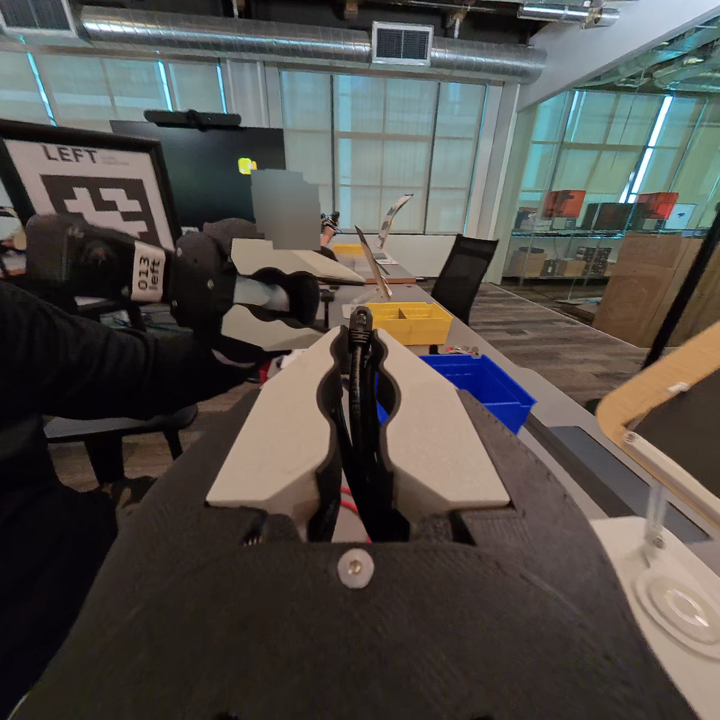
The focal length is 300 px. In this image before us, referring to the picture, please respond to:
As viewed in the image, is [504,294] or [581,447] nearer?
[581,447]

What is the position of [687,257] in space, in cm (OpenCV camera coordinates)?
(265.5, -82.8, 244.8)

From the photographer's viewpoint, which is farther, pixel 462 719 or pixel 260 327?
pixel 260 327

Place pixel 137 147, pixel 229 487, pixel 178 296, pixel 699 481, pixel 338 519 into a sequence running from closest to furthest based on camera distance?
pixel 229 487 → pixel 178 296 → pixel 699 481 → pixel 338 519 → pixel 137 147

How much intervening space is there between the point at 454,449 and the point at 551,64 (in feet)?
18.137

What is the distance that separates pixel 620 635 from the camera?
0.046 m

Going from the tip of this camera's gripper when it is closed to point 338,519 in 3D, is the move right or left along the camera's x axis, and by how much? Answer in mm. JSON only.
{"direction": "left", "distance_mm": 32}

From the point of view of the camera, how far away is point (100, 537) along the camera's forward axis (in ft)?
1.197

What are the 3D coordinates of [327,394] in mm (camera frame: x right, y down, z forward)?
(-10, 11, 97)

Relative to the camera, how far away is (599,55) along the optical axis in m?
3.021

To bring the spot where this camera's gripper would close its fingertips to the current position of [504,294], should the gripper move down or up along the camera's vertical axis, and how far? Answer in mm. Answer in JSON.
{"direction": "up", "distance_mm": 972}

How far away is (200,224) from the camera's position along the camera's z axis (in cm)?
342.5

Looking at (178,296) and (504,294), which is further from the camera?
(504,294)

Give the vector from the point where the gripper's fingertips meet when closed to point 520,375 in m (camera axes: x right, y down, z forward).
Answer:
(0.457, 0.058, 0.708)

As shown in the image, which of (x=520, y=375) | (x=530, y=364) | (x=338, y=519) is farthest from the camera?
(x=530, y=364)

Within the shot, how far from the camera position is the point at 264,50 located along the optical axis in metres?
3.400

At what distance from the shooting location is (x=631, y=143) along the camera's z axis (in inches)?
181.94

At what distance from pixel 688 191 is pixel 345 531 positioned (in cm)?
683.7

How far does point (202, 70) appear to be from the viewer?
154.09 inches

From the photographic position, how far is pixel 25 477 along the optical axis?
0.296m

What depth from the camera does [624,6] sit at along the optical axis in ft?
9.045

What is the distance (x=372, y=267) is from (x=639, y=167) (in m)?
6.032

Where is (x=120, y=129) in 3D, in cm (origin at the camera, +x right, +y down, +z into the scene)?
(-244.0, -234.5, 307.9)

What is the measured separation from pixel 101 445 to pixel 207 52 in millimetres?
4795

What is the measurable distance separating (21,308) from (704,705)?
0.768 m

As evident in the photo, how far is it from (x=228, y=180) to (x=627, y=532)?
13.204 ft

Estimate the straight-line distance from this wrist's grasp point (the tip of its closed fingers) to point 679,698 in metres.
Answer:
0.134
